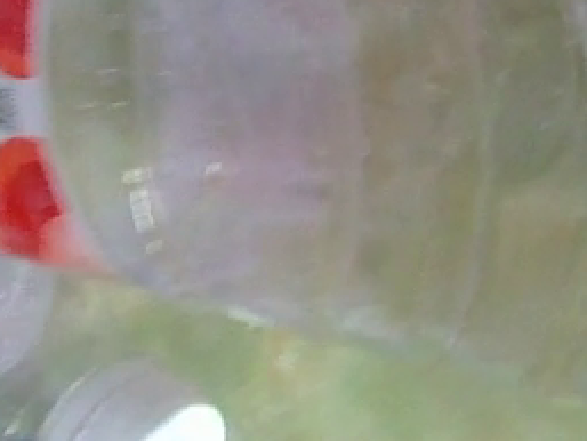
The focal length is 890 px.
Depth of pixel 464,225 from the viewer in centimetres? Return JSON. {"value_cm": 15.1}
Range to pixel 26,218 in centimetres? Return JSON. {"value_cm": 12.3}
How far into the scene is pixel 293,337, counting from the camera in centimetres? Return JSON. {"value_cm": 18.4}
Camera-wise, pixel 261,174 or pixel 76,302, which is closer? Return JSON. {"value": "pixel 261,174"}
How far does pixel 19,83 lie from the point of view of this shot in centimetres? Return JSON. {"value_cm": 11.2}
